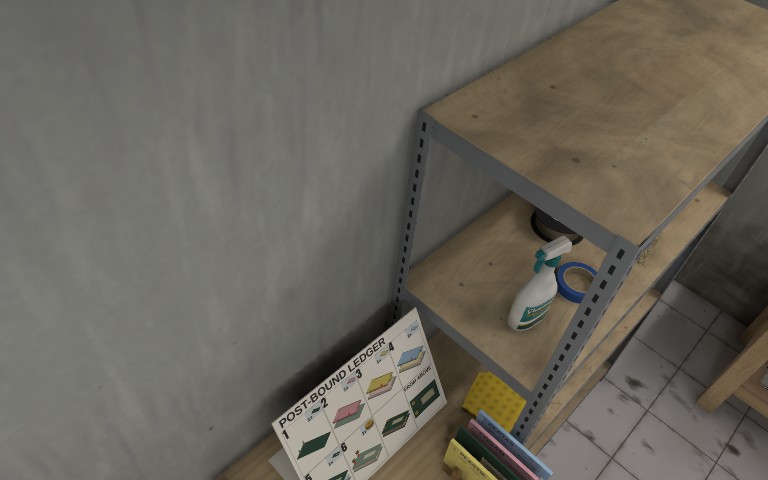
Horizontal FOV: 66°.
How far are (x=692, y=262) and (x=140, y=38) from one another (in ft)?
9.368

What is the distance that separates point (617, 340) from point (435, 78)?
130.7 cm

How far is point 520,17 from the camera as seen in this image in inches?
45.51

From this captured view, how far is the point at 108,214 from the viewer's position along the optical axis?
70.8cm

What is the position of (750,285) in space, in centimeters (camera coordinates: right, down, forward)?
(167.2, 20.8, 269.4)

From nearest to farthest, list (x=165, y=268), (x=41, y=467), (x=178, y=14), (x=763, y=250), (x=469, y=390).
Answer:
(x=178, y=14)
(x=165, y=268)
(x=41, y=467)
(x=469, y=390)
(x=763, y=250)

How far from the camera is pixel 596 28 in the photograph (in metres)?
1.335

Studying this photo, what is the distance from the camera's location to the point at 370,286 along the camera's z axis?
1.371m

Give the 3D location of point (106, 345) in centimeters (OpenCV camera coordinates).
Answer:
(-39.3, 14.9, 83.7)

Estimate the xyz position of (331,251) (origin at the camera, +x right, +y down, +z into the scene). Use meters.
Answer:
(-0.102, 0.022, 1.146)

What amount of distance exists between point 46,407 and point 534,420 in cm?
95.2

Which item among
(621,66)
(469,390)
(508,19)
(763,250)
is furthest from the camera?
(763,250)

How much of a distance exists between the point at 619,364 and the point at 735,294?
691 mm

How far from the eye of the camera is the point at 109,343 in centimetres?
83.9

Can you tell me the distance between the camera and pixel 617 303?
144.6cm

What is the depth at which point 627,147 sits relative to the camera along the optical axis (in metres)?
1.046

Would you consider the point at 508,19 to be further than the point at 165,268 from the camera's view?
Yes

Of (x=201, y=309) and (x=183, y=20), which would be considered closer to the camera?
(x=183, y=20)

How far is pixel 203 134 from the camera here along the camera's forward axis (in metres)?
0.743

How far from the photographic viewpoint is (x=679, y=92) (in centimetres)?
118.0

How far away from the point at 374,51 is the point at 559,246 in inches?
22.00

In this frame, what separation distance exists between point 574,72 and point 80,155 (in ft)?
3.099

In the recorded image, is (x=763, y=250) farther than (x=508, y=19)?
Yes
